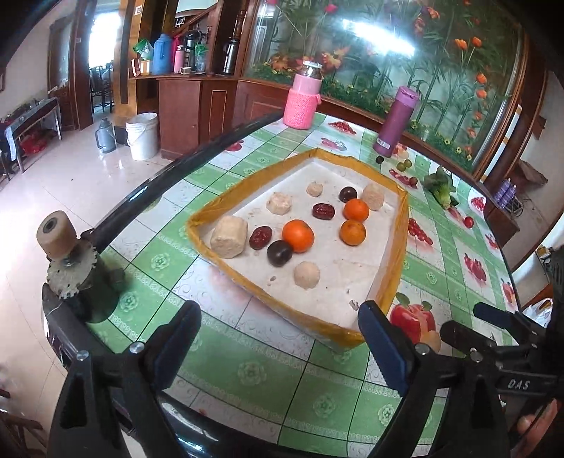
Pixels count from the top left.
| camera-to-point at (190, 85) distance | 107.6 cm |
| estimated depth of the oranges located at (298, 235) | 21.8 cm |
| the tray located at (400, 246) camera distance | 21.5 cm |
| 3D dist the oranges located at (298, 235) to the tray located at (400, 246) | 11.8 cm |
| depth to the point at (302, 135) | 48.1 cm |
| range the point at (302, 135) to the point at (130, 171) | 162.7 cm |
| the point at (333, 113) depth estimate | 113.5 cm |
